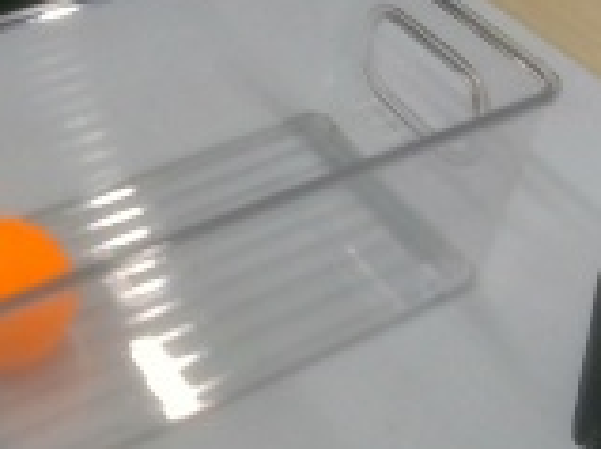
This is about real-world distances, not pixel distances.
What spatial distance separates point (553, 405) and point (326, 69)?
5.23 inches

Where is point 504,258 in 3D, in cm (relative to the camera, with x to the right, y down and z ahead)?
(6.4, 1.1, 27.3)

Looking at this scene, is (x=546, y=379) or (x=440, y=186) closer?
(x=440, y=186)

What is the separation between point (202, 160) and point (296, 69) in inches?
1.79

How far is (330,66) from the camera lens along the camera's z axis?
0.291 m

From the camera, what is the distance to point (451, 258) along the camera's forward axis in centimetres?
25.0

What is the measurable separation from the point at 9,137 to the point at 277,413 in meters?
0.115

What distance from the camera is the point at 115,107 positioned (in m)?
0.259

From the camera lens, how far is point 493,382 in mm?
240

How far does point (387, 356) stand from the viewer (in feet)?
0.795

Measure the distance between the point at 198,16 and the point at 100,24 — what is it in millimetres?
33

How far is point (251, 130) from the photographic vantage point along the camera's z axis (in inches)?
11.82

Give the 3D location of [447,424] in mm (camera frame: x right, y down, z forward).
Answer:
(39, 55, 229)

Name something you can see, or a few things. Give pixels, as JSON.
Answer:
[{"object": "ball", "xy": [9, 277]}]

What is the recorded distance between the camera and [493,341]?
9.84 inches

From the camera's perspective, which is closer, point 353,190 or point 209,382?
point 353,190

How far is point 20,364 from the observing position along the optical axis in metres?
0.182

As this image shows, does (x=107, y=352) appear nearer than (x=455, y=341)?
Yes
